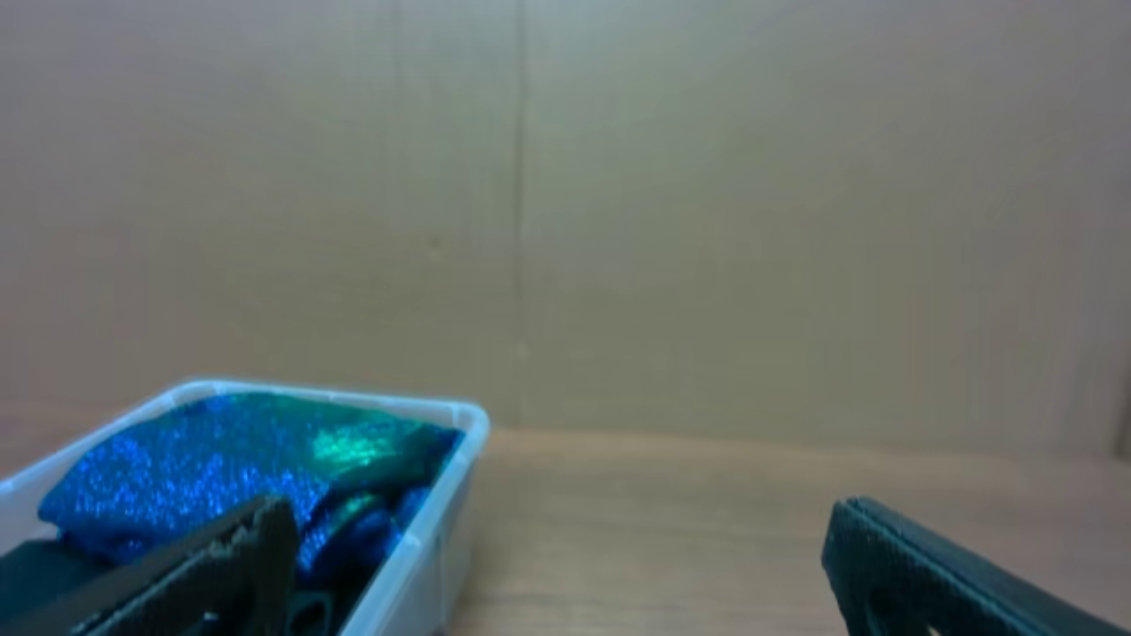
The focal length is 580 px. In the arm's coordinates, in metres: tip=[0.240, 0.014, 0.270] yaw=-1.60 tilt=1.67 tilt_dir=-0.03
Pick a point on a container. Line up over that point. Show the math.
Container: at (417, 567)
Going straight down, the gripper lands: below the picture
Error right in the picture ≈ -0.079 m
Error up in the picture ≈ 0.173 m
Picture right, in the arm's axes = (cos(yaw), sin(yaw)) = (cos(-1.60), sin(-1.60)) = (-0.029, -1.000)
Picture up, in the arm's axes = (-sin(yaw), cos(yaw)) = (1.000, -0.029)
Move = error right × picture right + error up × picture up = -0.079 × (-0.029, -1.000) + 0.173 × (1.000, -0.029) = (0.175, 0.074) m
Goal = tip + move = (0.240, 0.014) + (0.175, 0.074) = (0.415, 0.088) m
Length of the move = √(0.175² + 0.074²) = 0.190 m
Lined up before moving (within 0.02 m)? 0.190 ≥ 0.02, so no
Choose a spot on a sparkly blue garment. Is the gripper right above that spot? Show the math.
Sparkly blue garment: at (350, 460)
Going straight down, the gripper lands: below the picture
Error right in the picture ≈ -0.126 m
Error up in the picture ≈ 0.217 m
Picture right, in the arm's axes = (cos(yaw), sin(yaw)) = (cos(-1.60), sin(-1.60)) = (-0.029, -1.000)
Picture up, in the arm's axes = (-sin(yaw), cos(yaw)) = (1.000, -0.029)
Move = error right × picture right + error up × picture up = -0.126 × (-0.029, -1.000) + 0.217 × (1.000, -0.029) = (0.221, 0.120) m
Goal = tip + move = (0.240, 0.014) + (0.221, 0.120) = (0.461, 0.134) m
Length of the move = √(0.221² + 0.120²) = 0.251 m
Lined up (within 0.02 m)? 0.251 ≥ 0.02, so no
